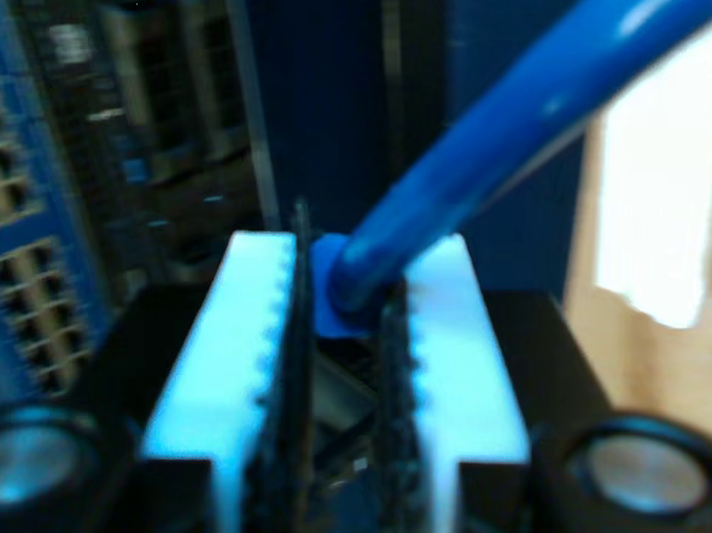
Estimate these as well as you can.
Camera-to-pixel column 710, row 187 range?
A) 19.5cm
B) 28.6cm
B
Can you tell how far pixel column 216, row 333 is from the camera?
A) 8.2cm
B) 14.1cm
A
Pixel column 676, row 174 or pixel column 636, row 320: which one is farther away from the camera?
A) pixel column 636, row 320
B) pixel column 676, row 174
A
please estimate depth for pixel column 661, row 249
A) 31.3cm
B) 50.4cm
A
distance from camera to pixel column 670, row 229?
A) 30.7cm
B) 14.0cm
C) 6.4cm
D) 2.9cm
A
